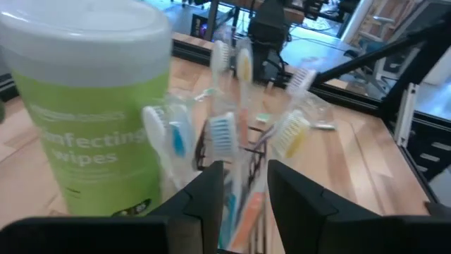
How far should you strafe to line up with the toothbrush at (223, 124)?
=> left 1.3 cm
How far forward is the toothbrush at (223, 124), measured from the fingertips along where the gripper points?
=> 3.3 cm
